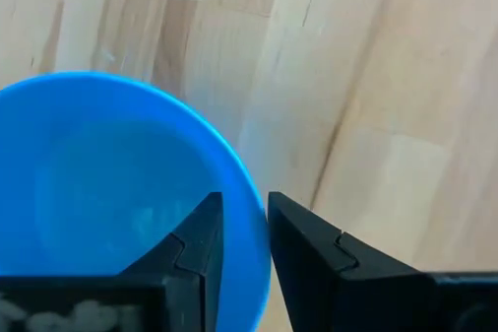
How far in front of the tool tip does the large blue plastic bowl near column 80, row 150 sit along the tool axis, ignoring sideways offset? Use a full sentence.
Answer: Measured along the approach axis, the fingertips are short of the large blue plastic bowl near column 80, row 150 by 3.4 centimeters.
What lateral correction lines the TCP up with the large blue plastic bowl near column 80, row 150? Use a full sentence.
Answer: Centering the tool tip on the large blue plastic bowl near column 80, row 150 calls for a sideways translation of 7.2 centimeters to the left.
I'm the arm. In my wrist camera, how far is the large blue plastic bowl near column 80, row 150 above or below where I'm pointing? Use a full sentence.
Answer: In the tool frame, the up-or-down offset from the tool line to the large blue plastic bowl near column 80, row 150 is 0.9 centimeters up.
